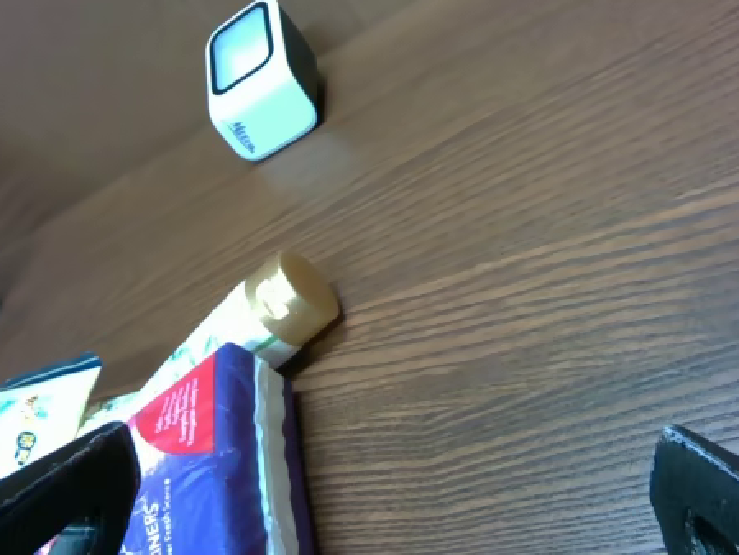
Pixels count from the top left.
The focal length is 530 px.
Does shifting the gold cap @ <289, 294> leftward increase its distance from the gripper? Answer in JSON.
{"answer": true}
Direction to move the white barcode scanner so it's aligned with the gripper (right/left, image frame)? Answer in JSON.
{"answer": "right"}
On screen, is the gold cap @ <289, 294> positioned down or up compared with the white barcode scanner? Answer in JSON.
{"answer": "down"}
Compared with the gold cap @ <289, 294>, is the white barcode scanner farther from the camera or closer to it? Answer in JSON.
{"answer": "farther"}
